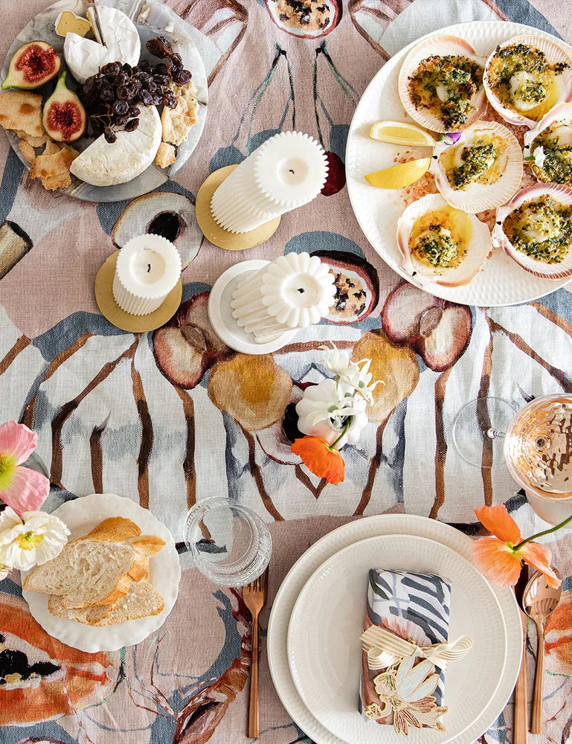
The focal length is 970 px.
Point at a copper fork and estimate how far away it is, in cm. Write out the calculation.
Position in the image: (254, 608)
Edge pixels: (251, 738), (266, 568)
Apparent size = √((266 - 251)² + (738 - 568)²) = 171 px
True size ≈ 18.6 cm
Distance = focal length × true size / apparent size = 970 × 18.6 / 171 = 105.5 cm
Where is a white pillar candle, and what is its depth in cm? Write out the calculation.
Position in the image: (270, 182)
Edge pixels: (215, 221), (320, 146)
Apparent size = √((320 - 215)² + (221 - 146)²) = 129 px
True size ≈ 13.0 cm
Distance = focal length × true size / apparent size = 970 × 13.0 / 129 = 97.8 cm
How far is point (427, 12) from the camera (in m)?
1.140
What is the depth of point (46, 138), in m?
1.056
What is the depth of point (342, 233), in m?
1.123
